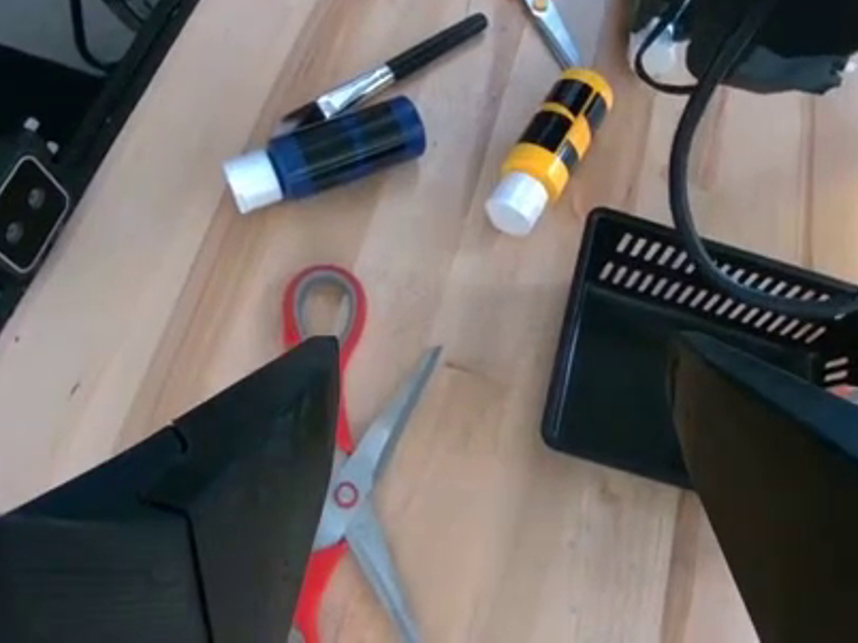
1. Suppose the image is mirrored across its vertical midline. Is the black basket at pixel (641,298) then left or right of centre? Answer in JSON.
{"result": "left"}
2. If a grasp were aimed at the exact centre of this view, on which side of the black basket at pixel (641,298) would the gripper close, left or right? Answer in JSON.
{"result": "left"}
